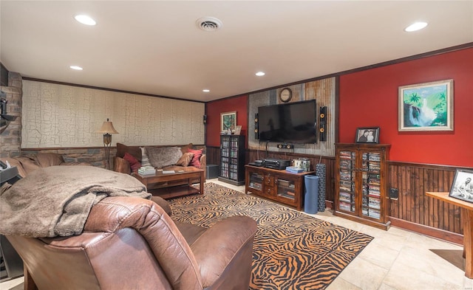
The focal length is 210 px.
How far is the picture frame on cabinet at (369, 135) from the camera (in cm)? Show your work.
Opposite edges: (355, 135), (379, 135)
Real span ≈ 34.9 cm
Apparent span = 379 − 355 = 24 px
Distance from the camera = focal length × real span ÷ apparent span = 210 × 34.9 ÷ 24 = 305.4 cm
